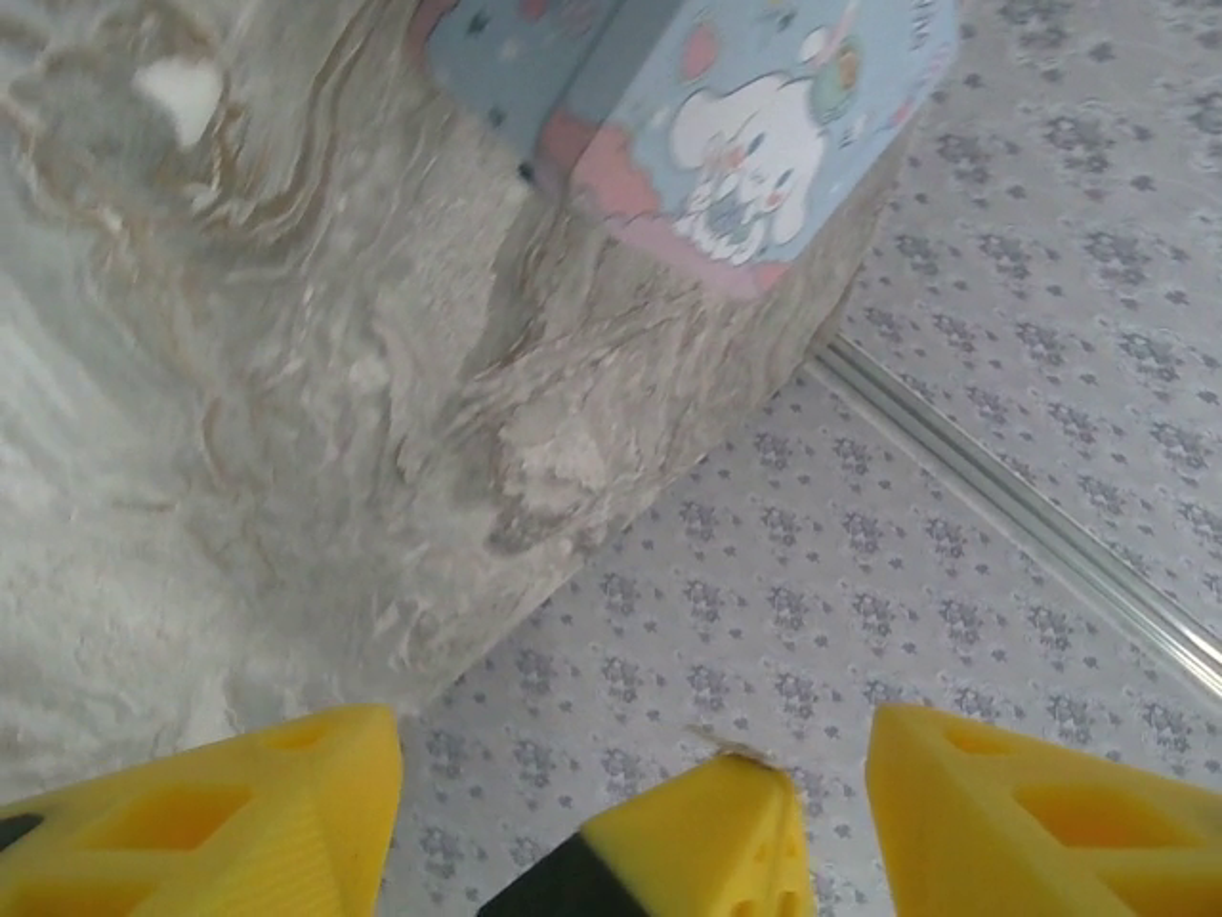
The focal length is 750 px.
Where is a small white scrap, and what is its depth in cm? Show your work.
Position in the image: (188, 86)
Opposite edges: (165, 108), (217, 69)
Size in pixels = √((217 − 165)² + (108 − 69)²) = 65 px
True size ≈ 1.6 cm
Distance from the camera = focal length × true size / size in pixels = 750 × 1.6 / 65 = 18.5 cm
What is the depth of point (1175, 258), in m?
0.49
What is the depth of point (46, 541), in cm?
24.3
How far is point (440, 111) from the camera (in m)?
0.24
